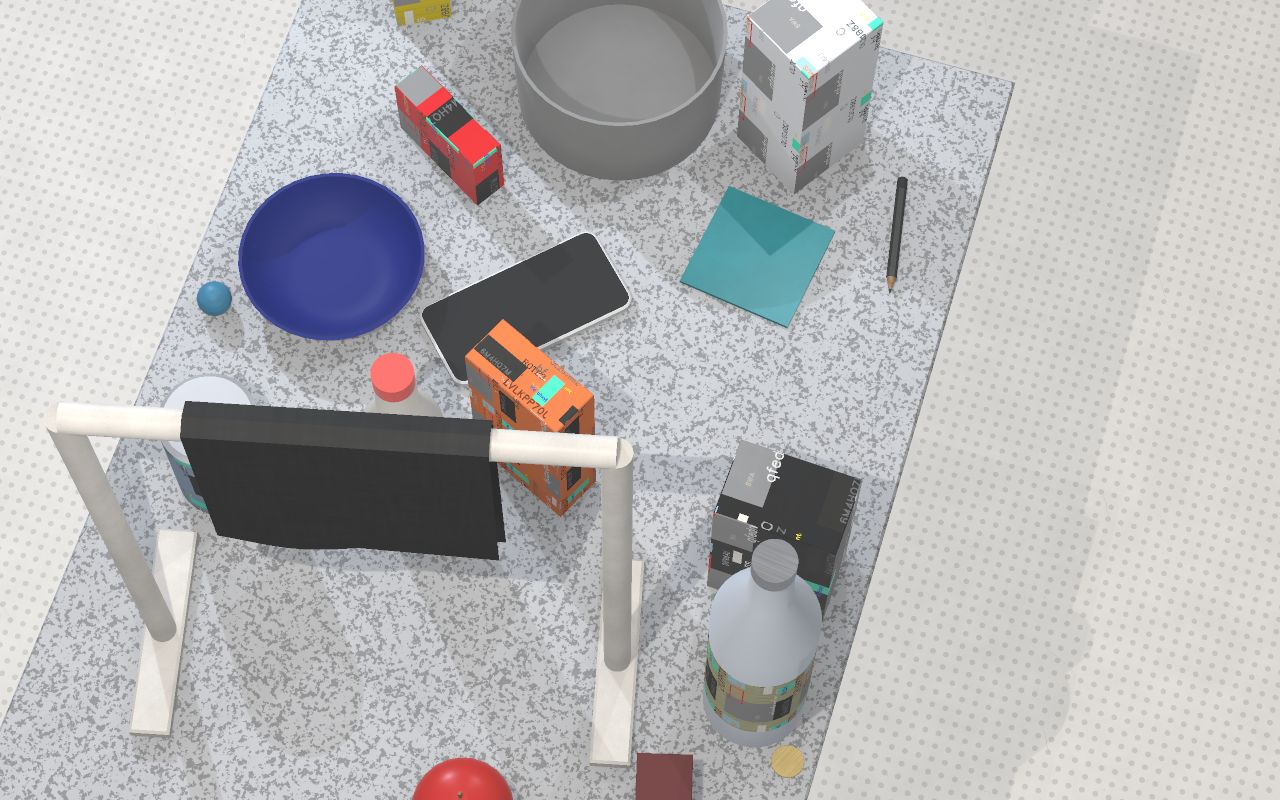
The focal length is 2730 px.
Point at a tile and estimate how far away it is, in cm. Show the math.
Position in the image: (757, 256)
Opposite edges: (704, 233), (811, 279)
Apparent size = sqrt((811 - 704)^2 + (279 - 233)^2) = 116 px
Actual size: about 9.4 cm
Distance from the camera = focal length * actual size / apparent size = 2730 * 9.4 / 116 = 221.2 cm
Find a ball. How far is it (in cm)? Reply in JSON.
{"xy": [214, 298], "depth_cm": 212.6}
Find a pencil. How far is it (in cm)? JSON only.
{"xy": [896, 231], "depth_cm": 217.3}
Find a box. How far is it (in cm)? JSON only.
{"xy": [531, 403], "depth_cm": 193.7}
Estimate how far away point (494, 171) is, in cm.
216.1
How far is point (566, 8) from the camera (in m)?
2.24
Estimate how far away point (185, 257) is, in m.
3.19
